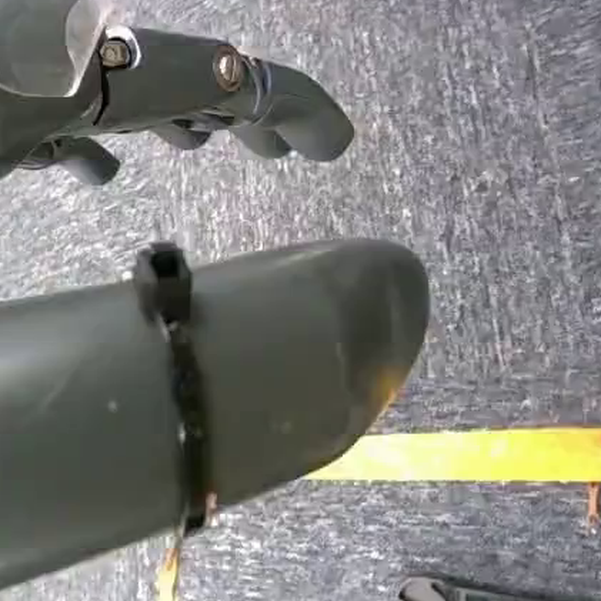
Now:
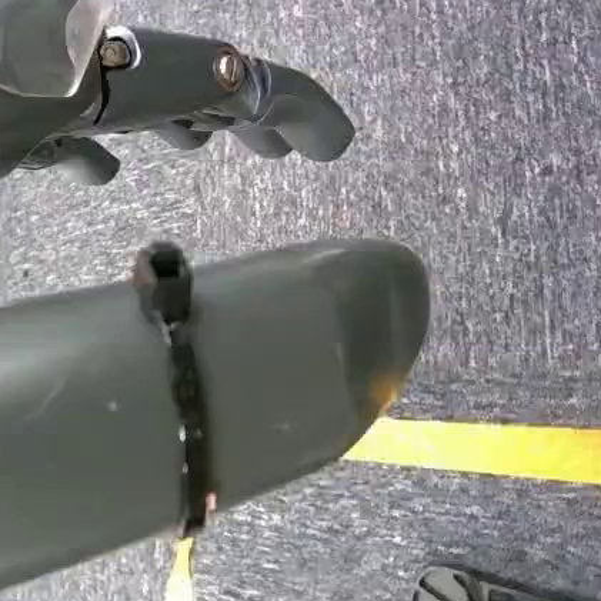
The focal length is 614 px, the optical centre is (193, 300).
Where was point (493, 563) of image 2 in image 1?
[467, 568]
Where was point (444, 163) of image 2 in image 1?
[388, 186]
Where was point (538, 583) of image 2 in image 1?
[512, 583]
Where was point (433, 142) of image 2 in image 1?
[376, 166]
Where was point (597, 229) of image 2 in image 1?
[532, 238]
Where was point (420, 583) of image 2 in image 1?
[400, 595]
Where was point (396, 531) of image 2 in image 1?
[373, 546]
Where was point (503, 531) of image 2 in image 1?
[474, 536]
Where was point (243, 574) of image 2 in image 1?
out of view
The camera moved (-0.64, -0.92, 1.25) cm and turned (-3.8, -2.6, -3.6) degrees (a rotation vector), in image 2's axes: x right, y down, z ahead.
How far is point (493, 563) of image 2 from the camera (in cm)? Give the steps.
In image 1: (467, 568)
Lens distortion: small
Corrected for the turn = (467, 568) rotated by (3.8, 2.6, 3.6) degrees = (477, 543)
Disparity in y = 543 - 563 = -20 px
Pixels from centre = 543 - 300 = 243 px
Depth = (focal length * move down - pixels from centre * move ahead) / disparity = (614 * (-0.92) - 243 * 1.25) / (-20) = (-564.88 - 303.75) / (-20) = -868.63 / (-20) = 43.4 cm
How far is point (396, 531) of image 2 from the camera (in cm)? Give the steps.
In image 1: (373, 546)
Lens distortion: small
Corrected for the turn = (373, 546) rotated by (3.8, 2.6, 3.6) degrees = (384, 514)
Disparity in y = 514 - 531 = -17 px
Pixels from centre = 514 - 300 = 214 px
Depth = (focal length * move down - pixels from centre * move ahead) / disparity = (614 * (-0.92) - 214 * 1.25) / (-17) = (-564.88 - 267.5) / (-17) = -832.38 / (-17) = 49.0 cm
